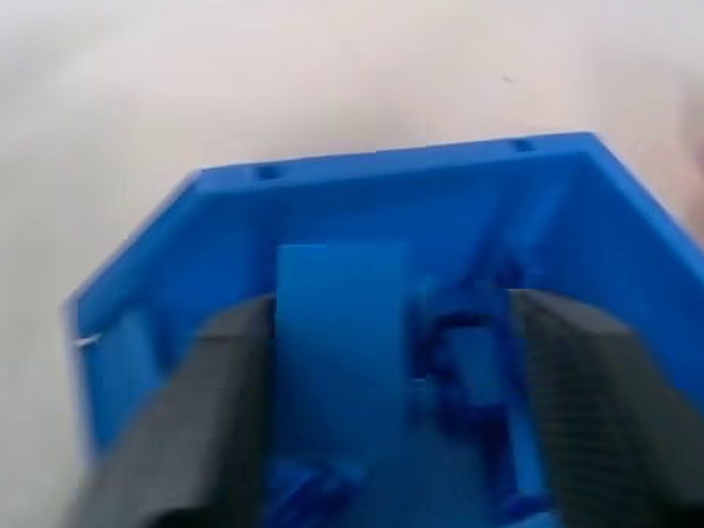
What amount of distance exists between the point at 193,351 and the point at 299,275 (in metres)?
0.03

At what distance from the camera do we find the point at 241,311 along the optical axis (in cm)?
8.7

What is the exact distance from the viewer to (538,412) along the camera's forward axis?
0.288 ft

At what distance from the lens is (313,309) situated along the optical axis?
9.5 centimetres

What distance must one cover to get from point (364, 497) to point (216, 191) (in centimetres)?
9.9

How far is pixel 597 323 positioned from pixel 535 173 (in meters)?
0.14

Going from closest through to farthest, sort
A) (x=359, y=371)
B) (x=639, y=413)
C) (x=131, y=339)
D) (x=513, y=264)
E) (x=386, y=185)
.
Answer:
(x=639, y=413), (x=359, y=371), (x=131, y=339), (x=386, y=185), (x=513, y=264)

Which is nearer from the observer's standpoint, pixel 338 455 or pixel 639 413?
pixel 639 413

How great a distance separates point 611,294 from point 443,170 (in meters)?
0.07

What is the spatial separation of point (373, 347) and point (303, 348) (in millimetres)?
11

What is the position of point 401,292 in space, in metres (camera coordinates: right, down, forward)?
(0.008, 0.004, 0.095)

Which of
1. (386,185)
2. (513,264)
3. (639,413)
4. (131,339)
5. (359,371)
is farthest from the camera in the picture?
(513,264)

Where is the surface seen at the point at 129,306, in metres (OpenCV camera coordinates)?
(-0.058, 0.011, 0.162)

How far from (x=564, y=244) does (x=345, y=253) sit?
0.15 m

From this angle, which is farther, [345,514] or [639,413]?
[345,514]

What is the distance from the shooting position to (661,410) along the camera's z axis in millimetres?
63

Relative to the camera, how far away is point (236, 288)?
0.19 meters

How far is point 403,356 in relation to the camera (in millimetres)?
95

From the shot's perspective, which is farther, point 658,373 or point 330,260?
point 330,260

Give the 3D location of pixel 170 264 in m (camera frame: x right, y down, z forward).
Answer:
(-0.050, 0.000, 0.168)

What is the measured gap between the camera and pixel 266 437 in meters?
0.08

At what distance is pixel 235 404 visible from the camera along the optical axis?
0.07 metres

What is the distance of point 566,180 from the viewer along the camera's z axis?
0.707ft
